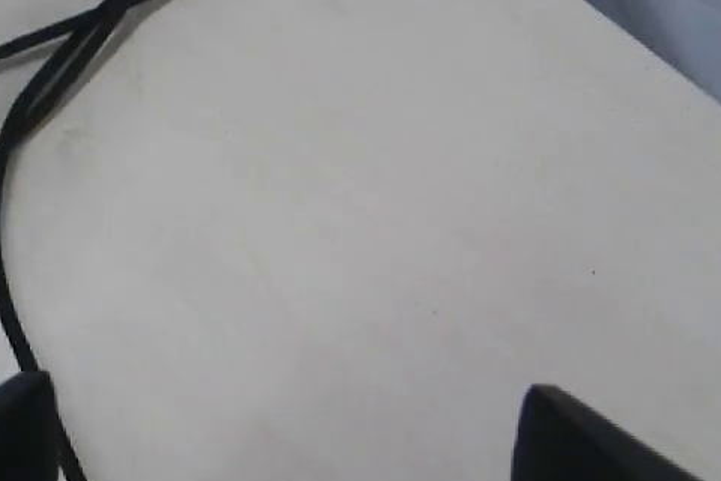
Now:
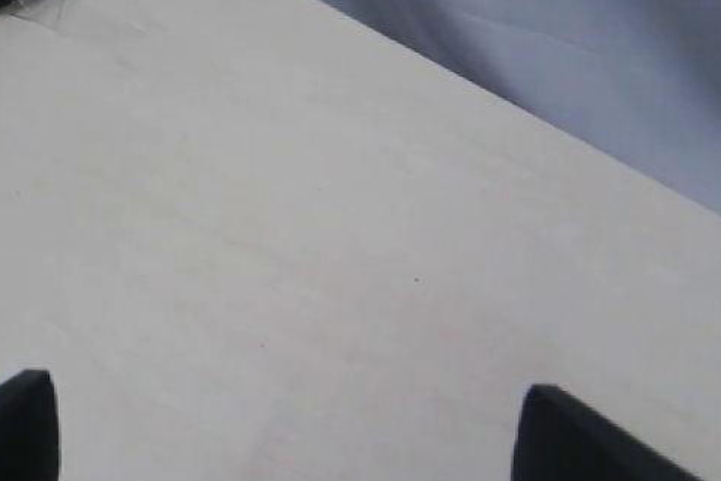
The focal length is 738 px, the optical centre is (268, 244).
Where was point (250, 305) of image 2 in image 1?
[433, 272]
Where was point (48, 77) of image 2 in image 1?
[265, 13]
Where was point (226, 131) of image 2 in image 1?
[428, 92]
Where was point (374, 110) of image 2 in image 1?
[578, 89]
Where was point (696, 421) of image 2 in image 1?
out of view
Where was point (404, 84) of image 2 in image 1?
[612, 66]
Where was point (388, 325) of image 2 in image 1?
[564, 314]
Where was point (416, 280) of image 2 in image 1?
[598, 273]
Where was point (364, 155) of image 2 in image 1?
[561, 136]
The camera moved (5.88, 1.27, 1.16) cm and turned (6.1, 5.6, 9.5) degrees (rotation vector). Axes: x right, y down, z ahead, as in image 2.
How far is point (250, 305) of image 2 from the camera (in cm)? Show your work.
Match in image 1: (433, 272)
Lens distortion: small
Without the rotation = (433, 272) rotated by (-6.1, -5.6, -9.5) degrees = (369, 328)
Disparity in x = 369 - 250 = 119 px
Pixels from centre = 369 - 268 = 101 px
Depth = (focal length × move right - pixels from centre × move ahead) / disparity = (738 × 5.88 - 101 × 1.16) / 119 = (4339.44 - 117.16) / 119 = 4222.28 / 119 = 35.5 cm
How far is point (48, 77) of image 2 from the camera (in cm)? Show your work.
Match in image 1: (265, 13)
Lens distortion: small
Without the rotation = (265, 13) rotated by (-6.1, -5.6, -9.5) degrees = (163, 105)
Disparity in x = 163 - 48 = 115 px
Pixels from centre = 163 - 268 = -105 px
Depth = (focal length × move right - pixels from centre × move ahead) / disparity = (738 × 5.88 - (-105) × 1.16) / 115 = (4339.44 - (-121.8)) / 115 = 4461.24 / 115 = 38.8 cm
